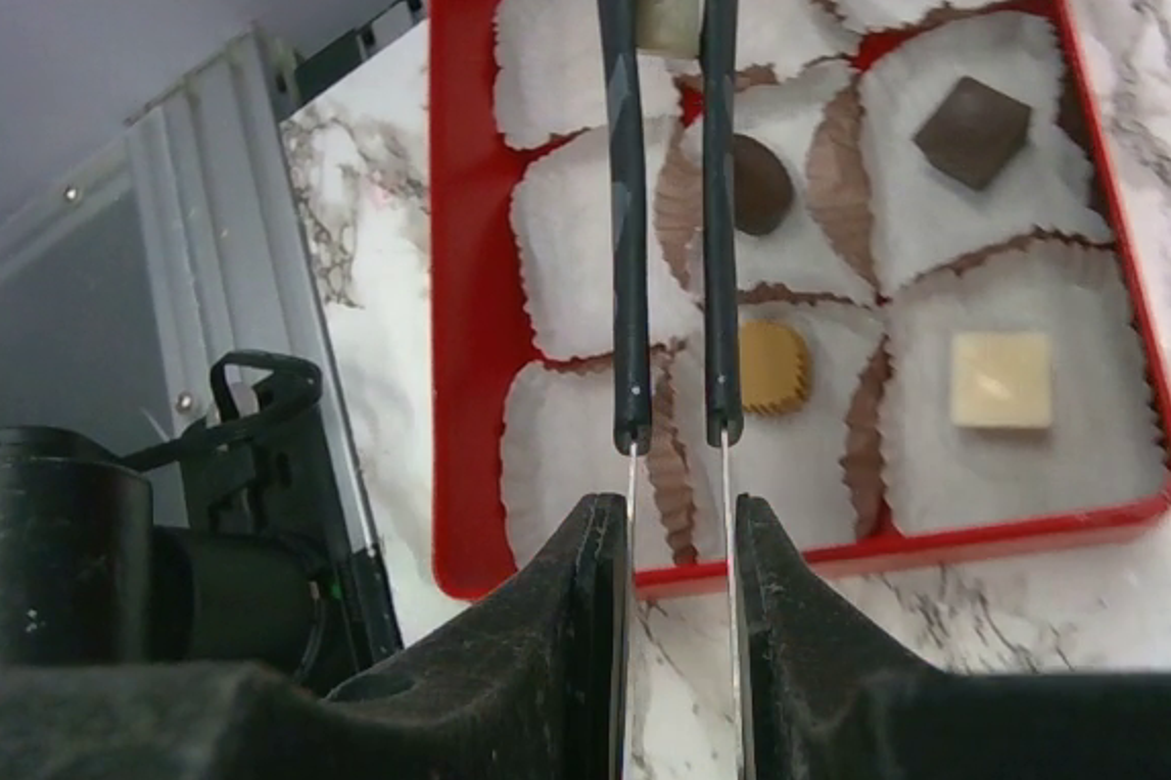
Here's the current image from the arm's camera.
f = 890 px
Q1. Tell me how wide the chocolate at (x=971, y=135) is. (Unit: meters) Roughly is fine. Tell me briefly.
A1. The chocolate at (x=971, y=135) is roughly 0.03 m across.

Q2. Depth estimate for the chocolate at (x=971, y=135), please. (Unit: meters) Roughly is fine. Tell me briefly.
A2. In camera coordinates, the chocolate at (x=971, y=135) has a depth of 0.27 m.

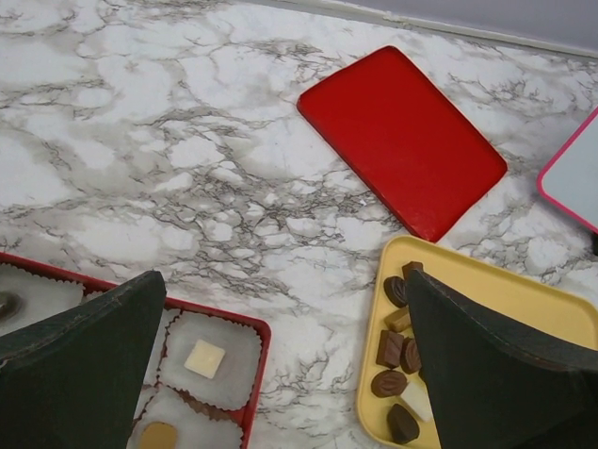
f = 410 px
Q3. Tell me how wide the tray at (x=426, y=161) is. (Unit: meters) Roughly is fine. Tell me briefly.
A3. The tray at (x=426, y=161) is roughly 0.25 m across.

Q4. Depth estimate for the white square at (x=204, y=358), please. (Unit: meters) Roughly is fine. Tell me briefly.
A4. In camera coordinates, the white square at (x=204, y=358) has a depth of 0.36 m.

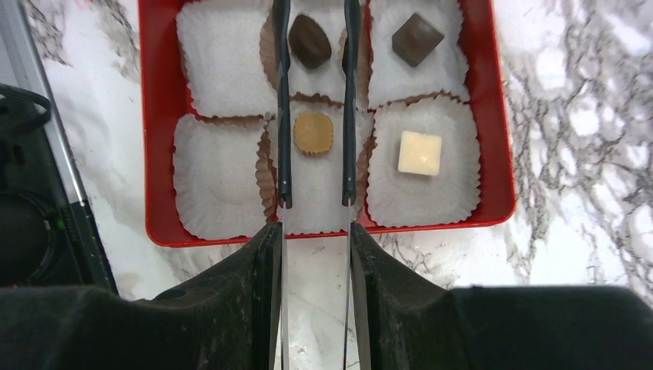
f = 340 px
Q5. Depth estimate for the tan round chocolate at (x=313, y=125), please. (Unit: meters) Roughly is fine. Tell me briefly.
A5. In camera coordinates, the tan round chocolate at (x=313, y=125) has a depth of 0.22 m.

